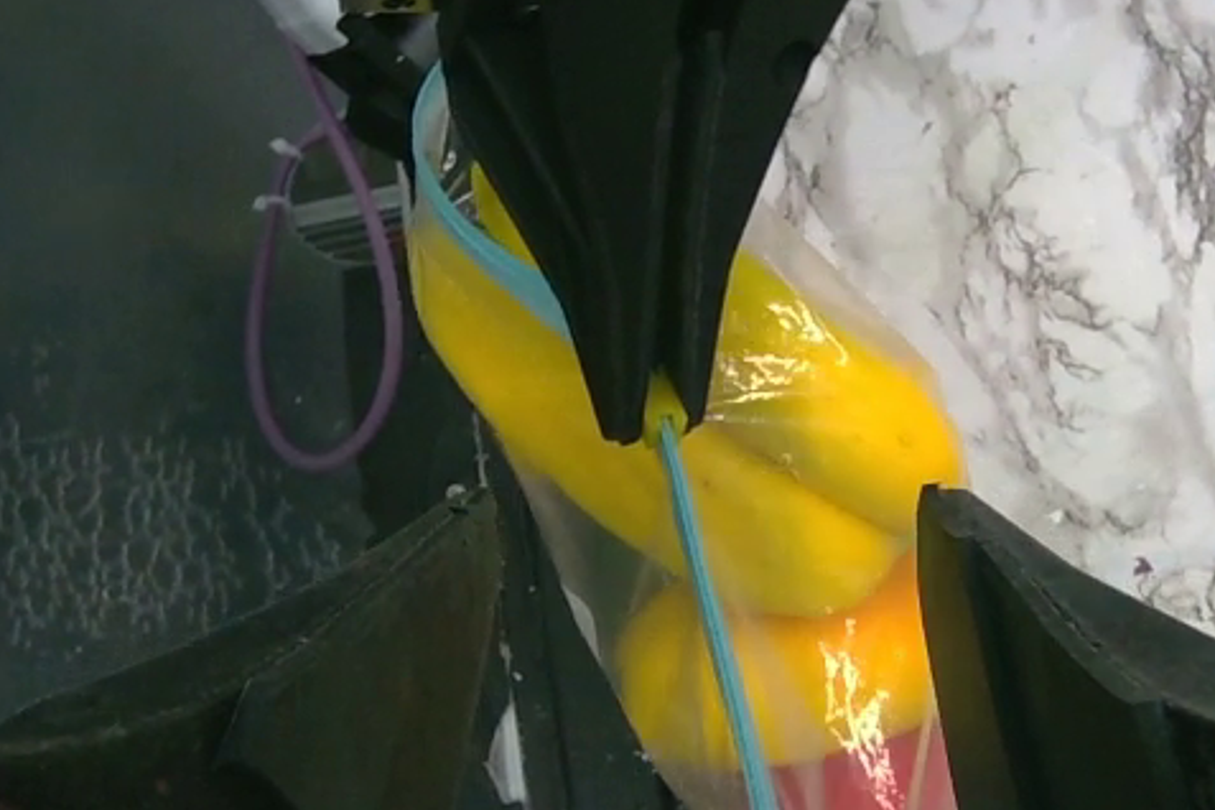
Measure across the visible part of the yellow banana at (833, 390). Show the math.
True size ≈ 3.4 cm
Endpoints: (779, 466), (867, 344)
Size in the image = √((867 - 779)² + (466 - 344)²) = 150 px
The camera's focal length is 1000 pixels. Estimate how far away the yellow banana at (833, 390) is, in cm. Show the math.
Depth = focal length × true size / size in the image = 1000 × 3.4 / 150 = 22.7 cm
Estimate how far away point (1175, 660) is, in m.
0.080
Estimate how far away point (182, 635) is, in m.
0.482
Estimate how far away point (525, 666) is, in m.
0.471
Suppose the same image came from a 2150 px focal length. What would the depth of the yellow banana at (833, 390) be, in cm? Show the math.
Depth = focal length × true size / size in the image = 2150 × 3.4 / 150 = 48.7 cm
